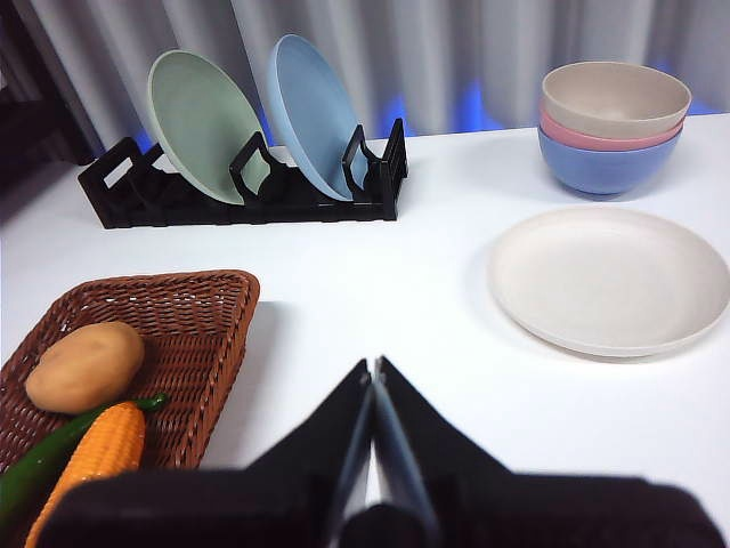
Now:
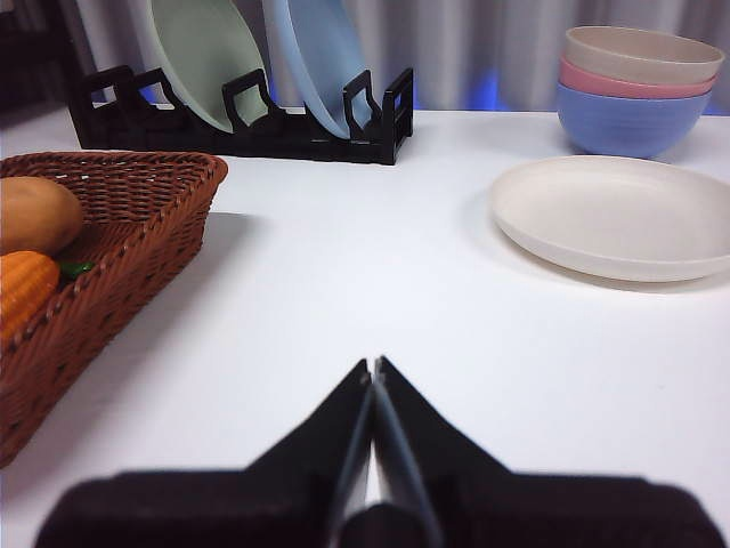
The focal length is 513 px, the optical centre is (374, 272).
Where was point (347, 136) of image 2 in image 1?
[349, 199]
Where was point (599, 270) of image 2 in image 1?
[588, 350]
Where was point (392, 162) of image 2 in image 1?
[394, 218]
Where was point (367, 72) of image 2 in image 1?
[360, 127]
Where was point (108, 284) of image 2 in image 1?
[198, 450]
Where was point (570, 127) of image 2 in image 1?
[554, 168]
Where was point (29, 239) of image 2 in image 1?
[108, 385]
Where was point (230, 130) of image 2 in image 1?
[241, 203]
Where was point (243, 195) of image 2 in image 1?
[267, 276]
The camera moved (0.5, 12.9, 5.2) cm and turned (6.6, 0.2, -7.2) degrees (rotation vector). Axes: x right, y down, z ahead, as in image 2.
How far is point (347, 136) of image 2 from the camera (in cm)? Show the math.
Same point in image 1: (349, 199)
Lens distortion: small
With the camera's turn undone = (349, 199) rotated by (-6.6, -0.2, 7.2) degrees = (353, 256)
Parallax in y = 256 - 136 = 120 px
Pixels from centre = 256 - 272 = -16 px
Depth = (focal length * move down - pixels from centre * move ahead) / parallax = (513 * 12.9 - (-16) * 5.2) / 120 = (6617.7 - (-83.2)) / 120 = 6700.9 / 120 = 55.8 cm
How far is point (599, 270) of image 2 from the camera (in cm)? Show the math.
Same point in image 1: (588, 350)
Lens distortion: small
With the camera's turn undone = (588, 350) rotated by (-6.6, -0.2, 7.2) degrees = (576, 439)
Parallax in y = 439 - 270 = 169 px
Pixels from centre = 439 - 272 = 167 px
Depth = (focal length * move down - pixels from centre * move ahead) / parallax = (513 * 12.9 - 167 * 5.2) / 169 = (6617.7 - 868.4) / 169 = 5749.3 / 169 = 34.0 cm
